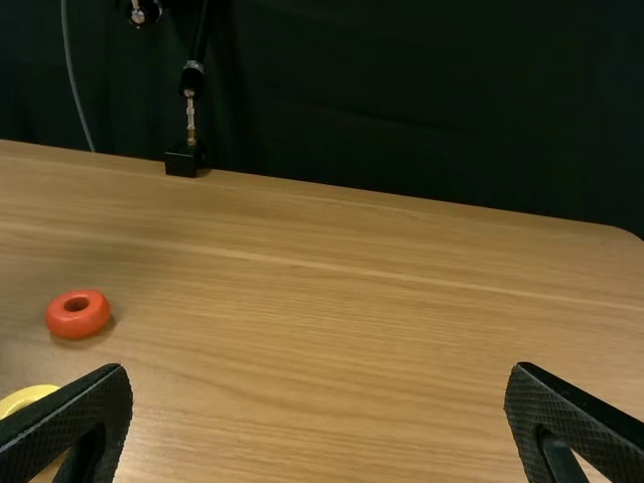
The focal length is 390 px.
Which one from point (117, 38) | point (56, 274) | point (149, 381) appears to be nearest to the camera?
point (149, 381)

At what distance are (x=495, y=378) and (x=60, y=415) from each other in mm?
317

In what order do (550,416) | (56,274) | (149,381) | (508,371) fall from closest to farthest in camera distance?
1. (550,416)
2. (149,381)
3. (508,371)
4. (56,274)

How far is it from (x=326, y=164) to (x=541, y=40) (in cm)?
37.8

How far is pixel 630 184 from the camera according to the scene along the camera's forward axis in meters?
0.65

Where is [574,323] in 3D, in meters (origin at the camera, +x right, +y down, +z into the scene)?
(0.259, 0.081, 0.387)

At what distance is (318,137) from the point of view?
27.02 inches

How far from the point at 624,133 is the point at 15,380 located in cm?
82.7

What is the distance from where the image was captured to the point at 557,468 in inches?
3.07

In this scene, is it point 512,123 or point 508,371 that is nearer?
point 508,371

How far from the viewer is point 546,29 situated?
566mm

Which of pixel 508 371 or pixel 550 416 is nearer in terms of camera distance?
pixel 550 416

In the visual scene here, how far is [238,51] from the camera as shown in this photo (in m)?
0.64

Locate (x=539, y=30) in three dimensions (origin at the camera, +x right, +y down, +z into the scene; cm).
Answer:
(33.0, -31.3, 56.8)

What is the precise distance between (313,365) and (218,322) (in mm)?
89

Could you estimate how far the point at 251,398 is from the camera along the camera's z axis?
270 millimetres

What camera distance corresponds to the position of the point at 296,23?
0.61m

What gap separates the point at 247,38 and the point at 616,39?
1.809 ft

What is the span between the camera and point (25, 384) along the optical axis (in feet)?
0.84

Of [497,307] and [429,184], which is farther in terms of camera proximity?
[429,184]

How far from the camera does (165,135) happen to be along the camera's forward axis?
694 mm

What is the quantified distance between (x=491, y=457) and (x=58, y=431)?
0.872 feet

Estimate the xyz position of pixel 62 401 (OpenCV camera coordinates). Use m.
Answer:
(-0.048, 0.030, 0.073)
